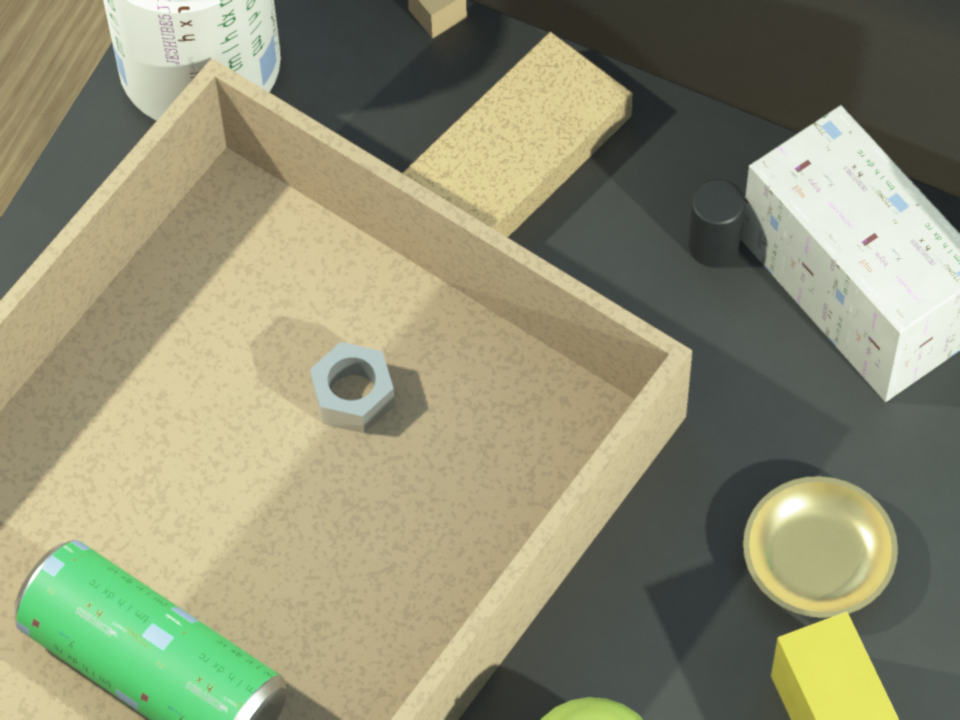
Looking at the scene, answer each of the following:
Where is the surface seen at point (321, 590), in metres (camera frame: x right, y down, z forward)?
(-0.080, 0.116, 1.653)

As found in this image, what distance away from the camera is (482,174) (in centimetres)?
173.6

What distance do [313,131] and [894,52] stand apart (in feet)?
1.068

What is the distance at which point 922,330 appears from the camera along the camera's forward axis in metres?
1.649

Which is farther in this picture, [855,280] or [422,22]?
[422,22]

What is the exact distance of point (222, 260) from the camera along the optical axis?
174.0 cm

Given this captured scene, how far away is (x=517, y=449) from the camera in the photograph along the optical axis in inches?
66.43

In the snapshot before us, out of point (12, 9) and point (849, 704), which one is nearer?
point (849, 704)

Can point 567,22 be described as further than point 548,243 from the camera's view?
Yes

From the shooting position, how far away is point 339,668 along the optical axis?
1634 millimetres

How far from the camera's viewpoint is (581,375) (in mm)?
1706

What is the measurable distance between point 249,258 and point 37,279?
0.133m

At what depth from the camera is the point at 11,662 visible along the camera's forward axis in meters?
1.638

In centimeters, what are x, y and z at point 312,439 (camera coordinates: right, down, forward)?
(-8.6, 4.1, 169.2)

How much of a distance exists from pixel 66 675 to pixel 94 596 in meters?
0.060

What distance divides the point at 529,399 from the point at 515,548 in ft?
0.277

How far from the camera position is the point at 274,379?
170.8 centimetres
